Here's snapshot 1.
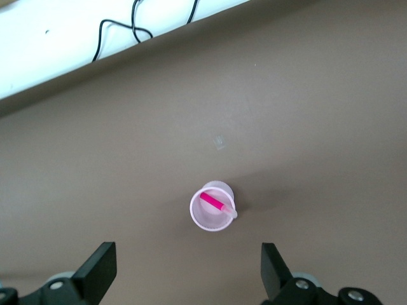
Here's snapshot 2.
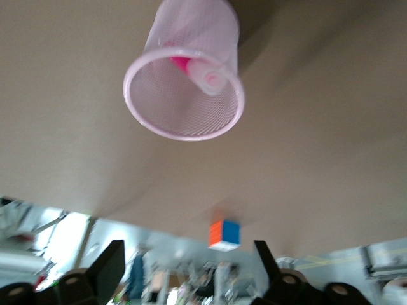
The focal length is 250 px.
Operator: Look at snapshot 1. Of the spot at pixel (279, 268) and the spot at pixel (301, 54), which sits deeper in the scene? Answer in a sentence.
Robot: Of the spot at pixel (279, 268) and the spot at pixel (301, 54), the more remote from the camera is the spot at pixel (301, 54).
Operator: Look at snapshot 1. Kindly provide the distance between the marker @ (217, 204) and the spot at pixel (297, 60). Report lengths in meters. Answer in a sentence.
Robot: Taking depth into account, the marker @ (217, 204) and the spot at pixel (297, 60) are 0.353 m apart.
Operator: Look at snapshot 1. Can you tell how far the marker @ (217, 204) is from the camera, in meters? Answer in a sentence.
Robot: The camera is separated from the marker @ (217, 204) by 0.516 m.
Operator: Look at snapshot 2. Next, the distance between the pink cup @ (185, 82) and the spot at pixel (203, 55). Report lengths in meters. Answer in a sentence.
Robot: The Euclidean distance from the pink cup @ (185, 82) to the spot at pixel (203, 55) measures 0.084 m.
